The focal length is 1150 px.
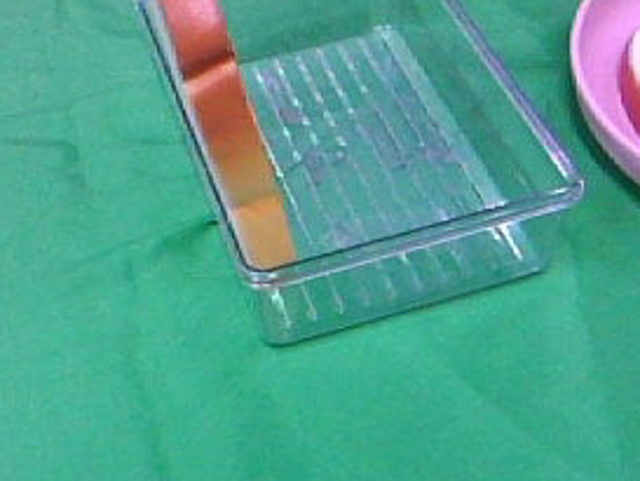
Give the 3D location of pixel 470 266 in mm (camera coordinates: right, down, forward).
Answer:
(59, 10, 455)

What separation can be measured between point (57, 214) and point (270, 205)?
11.6 cm

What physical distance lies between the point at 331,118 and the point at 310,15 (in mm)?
61

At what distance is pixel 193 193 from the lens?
1.667ft

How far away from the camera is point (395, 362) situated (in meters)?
0.441

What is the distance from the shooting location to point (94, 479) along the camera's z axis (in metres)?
0.410

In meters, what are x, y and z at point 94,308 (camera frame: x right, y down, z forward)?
(-0.091, 0.028, 0.466)

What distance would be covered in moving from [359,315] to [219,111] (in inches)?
3.98

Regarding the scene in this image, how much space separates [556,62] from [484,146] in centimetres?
7.5

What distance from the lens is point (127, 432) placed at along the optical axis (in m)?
0.424

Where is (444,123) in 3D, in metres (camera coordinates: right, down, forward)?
(0.056, -0.053, 0.530)

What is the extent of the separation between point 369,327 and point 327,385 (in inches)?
1.29

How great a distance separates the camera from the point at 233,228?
1.422ft

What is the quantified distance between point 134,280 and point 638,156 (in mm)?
210

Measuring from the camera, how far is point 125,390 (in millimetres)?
437

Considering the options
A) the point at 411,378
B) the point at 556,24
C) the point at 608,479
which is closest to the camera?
the point at 608,479

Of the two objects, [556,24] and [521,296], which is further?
[556,24]

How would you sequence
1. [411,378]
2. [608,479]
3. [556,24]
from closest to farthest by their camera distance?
[608,479] < [411,378] < [556,24]

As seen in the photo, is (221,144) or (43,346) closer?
(221,144)

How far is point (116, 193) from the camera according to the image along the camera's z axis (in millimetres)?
510

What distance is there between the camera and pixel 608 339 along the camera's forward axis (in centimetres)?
44.5

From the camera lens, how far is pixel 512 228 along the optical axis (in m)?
0.450

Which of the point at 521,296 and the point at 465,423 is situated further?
the point at 521,296
